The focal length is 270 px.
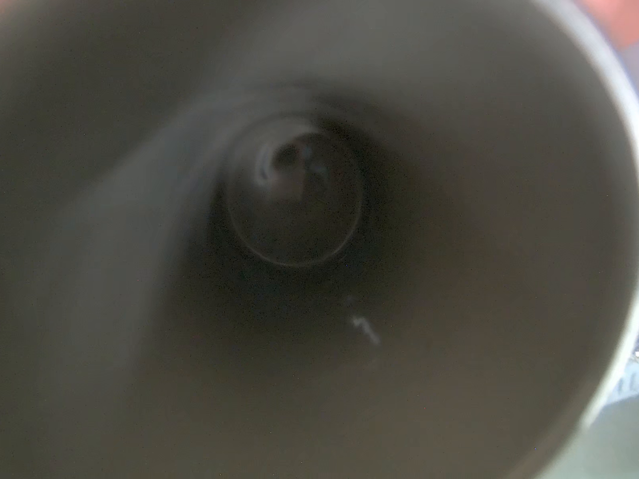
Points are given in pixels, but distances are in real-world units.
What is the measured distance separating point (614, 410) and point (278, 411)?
332mm

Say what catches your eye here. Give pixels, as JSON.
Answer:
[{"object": "grey cup", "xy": [114, 208]}]

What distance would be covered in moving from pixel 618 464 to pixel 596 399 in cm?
37.9

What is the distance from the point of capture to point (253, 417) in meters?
0.07

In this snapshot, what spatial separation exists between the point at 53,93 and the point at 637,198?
0.301ft

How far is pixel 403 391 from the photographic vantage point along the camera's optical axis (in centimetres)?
6.8

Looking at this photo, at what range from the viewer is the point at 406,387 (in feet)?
0.22

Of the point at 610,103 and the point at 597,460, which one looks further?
the point at 597,460

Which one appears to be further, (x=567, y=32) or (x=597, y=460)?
(x=597, y=460)

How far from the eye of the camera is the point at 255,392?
76 mm

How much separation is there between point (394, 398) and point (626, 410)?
32.6cm

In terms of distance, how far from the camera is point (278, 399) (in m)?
0.07

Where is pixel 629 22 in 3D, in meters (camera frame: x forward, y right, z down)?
(0.131, 0.157, -0.103)

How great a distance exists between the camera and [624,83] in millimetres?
39

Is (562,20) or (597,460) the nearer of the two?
(562,20)

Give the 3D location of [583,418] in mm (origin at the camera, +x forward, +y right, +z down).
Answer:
(45, 46, 29)

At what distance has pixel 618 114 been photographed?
4.0 cm

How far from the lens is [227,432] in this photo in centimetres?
6.2
